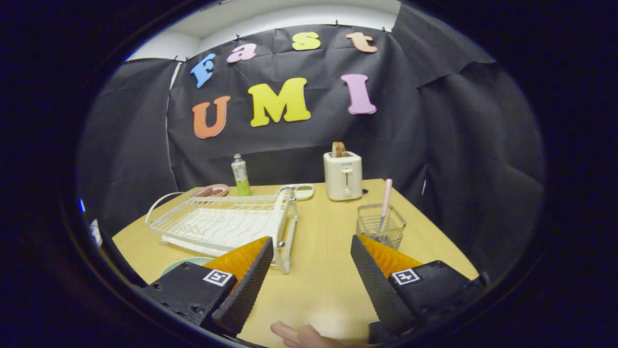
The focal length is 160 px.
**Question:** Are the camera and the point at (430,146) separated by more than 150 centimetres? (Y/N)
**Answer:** N

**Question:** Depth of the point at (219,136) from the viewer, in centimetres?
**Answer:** about 85.0 centimetres

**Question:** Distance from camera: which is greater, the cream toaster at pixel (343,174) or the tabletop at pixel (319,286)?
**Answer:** the cream toaster

